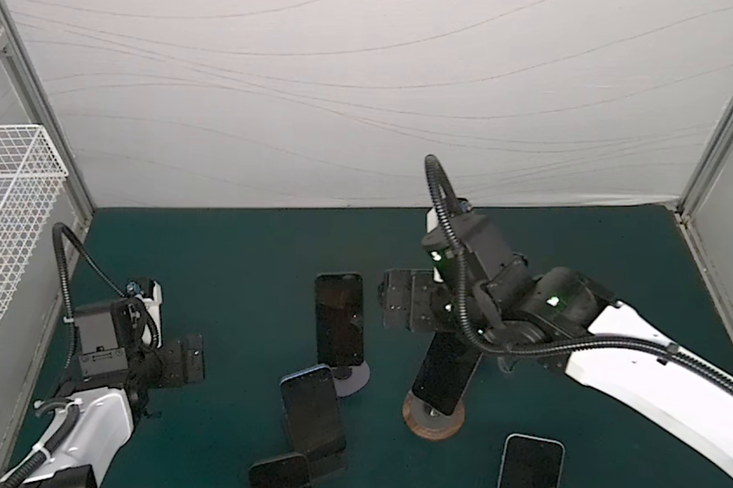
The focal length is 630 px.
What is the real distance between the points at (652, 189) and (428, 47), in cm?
56.4
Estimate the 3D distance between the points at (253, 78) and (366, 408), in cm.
57.6
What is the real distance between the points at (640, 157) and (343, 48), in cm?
59.8
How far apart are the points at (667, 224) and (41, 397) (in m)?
1.170
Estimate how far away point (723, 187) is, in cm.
120.4
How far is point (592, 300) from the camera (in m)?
0.540
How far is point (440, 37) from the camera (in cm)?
100.5
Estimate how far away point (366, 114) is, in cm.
111.5
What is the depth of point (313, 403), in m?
0.824
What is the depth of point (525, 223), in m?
1.237
